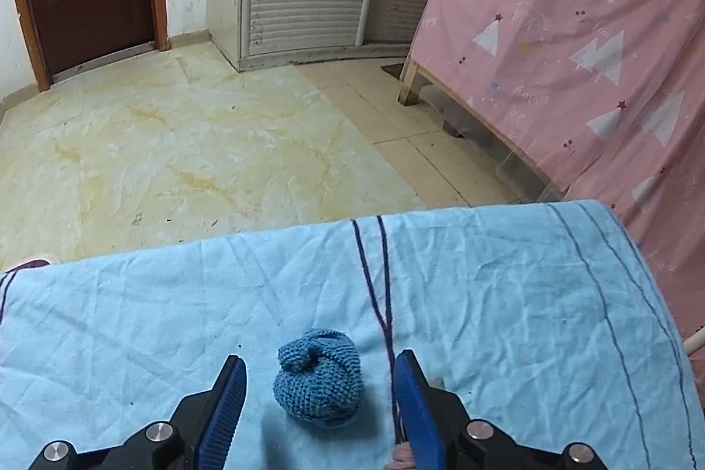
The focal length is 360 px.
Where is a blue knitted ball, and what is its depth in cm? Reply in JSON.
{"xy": [319, 382], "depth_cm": 12.2}
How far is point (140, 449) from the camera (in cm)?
6.8
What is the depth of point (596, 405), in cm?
15.2
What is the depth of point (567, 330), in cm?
17.5
